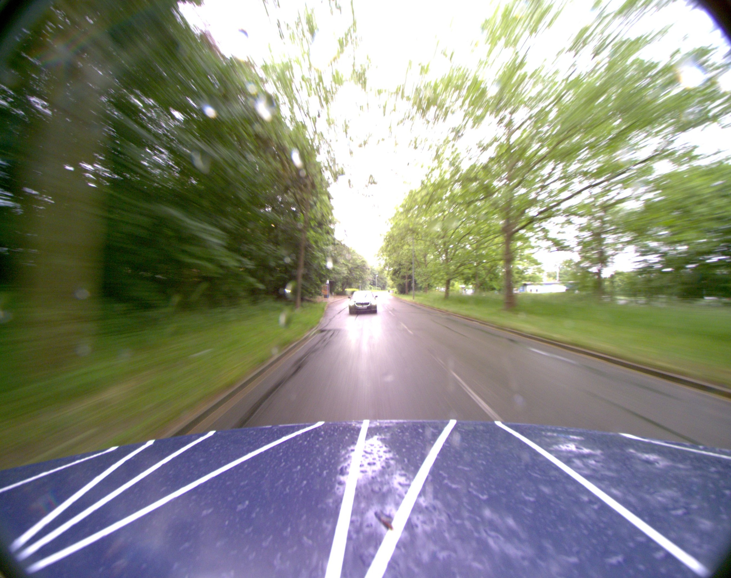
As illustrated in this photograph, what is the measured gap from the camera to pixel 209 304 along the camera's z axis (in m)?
11.2

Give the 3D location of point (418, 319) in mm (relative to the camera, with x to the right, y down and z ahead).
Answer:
(2740, 1448, 13749)

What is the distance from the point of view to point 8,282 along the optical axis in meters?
6.78

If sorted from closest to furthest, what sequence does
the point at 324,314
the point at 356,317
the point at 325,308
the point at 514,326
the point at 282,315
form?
the point at 514,326 < the point at 282,315 < the point at 356,317 < the point at 324,314 < the point at 325,308

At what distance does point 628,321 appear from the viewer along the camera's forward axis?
8738 millimetres

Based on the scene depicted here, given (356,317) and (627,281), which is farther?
(627,281)

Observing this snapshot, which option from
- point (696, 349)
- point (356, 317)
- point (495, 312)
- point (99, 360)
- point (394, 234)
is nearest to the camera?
point (99, 360)

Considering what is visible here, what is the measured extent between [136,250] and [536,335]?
12.1 meters

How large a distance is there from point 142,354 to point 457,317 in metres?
13.4

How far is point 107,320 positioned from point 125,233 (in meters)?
2.02

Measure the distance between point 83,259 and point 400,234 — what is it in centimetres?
1978

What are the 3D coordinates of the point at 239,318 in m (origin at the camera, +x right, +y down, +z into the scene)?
(-4.93, 1.03, 9.93)

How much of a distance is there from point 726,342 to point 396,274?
174 feet

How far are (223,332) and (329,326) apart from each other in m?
4.86

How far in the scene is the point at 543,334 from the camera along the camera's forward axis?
821 cm

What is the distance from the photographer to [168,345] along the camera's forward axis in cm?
602

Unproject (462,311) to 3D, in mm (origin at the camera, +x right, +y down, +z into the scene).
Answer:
(5678, 1146, 15234)

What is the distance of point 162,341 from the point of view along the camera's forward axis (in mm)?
6142

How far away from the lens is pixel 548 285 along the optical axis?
5293 cm

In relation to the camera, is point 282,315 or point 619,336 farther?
point 282,315

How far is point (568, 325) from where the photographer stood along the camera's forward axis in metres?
9.02

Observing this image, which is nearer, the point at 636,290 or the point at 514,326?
the point at 514,326

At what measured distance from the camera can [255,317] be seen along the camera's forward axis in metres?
11.2
